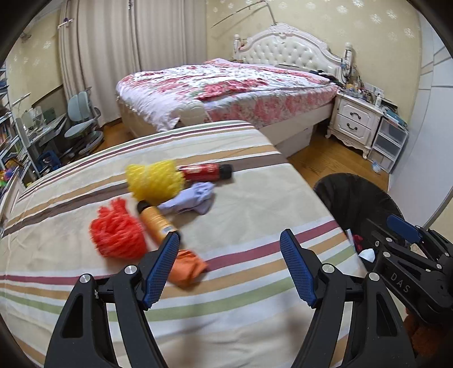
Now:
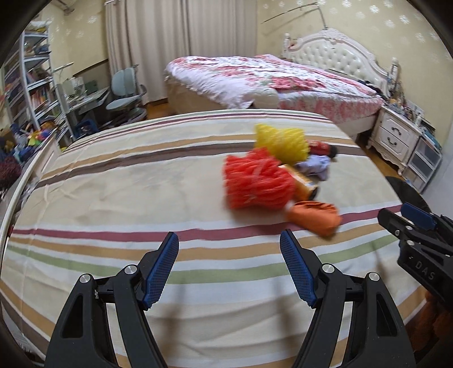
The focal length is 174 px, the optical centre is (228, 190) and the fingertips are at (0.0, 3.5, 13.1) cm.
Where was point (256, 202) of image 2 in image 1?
[111, 255]
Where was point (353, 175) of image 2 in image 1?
[253, 196]
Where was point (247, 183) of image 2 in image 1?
[98, 240]
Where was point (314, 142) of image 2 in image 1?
[200, 166]
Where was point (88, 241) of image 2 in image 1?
[34, 284]
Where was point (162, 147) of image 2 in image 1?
[77, 194]
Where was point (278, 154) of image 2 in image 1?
[145, 195]
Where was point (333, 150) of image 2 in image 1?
[227, 170]
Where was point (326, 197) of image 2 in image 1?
[199, 236]
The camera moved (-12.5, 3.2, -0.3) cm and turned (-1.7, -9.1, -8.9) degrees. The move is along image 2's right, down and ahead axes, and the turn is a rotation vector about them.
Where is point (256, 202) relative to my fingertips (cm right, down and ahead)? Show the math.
In image 1: (111, 255)
Lens distortion: too large to triangulate
Estimated depth: about 15.7 cm
Right of the camera = (x - centre x) * depth / focal length = (256 - 228) * 15.7 / 174 = 2.5 cm
Down from the camera = (y - centre y) * depth / focal length = (202 - 190) * 15.7 / 174 = 1.1 cm
From the fingertips = (right, down, depth) - fingertips = (2.5, 1.1, 15.7) - (0.0, 3.5, 13.1) = (2.5, -2.4, 2.6) cm
If I closed now, would that point be between the fingertips? no
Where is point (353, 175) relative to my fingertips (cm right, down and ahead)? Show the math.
In image 1: (253, 196)
Lens distortion: too large to triangulate
Estimated depth: about 21.3 cm
Right of the camera: about 18.8 cm
Down from the camera: about -2.3 cm
From the fingertips = (right, down, depth) - fingertips = (18.8, -2.3, 21.3) - (0.0, 3.5, 13.1) = (18.8, -5.8, 8.2) cm
If I closed now, would that point be between the fingertips? no
